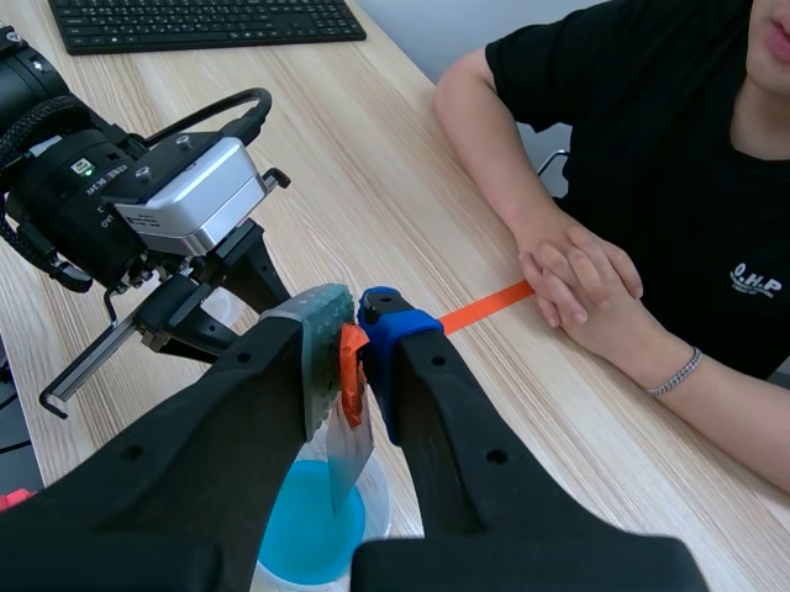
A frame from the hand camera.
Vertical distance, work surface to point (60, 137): 0.222 meters
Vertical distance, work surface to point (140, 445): 0.324 meters
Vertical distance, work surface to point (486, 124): 0.060 meters
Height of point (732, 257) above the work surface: 0.093 meters
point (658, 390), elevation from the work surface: 0.023 meters
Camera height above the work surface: 0.397 meters
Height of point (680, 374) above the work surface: 0.045 meters
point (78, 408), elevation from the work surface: 0.000 meters
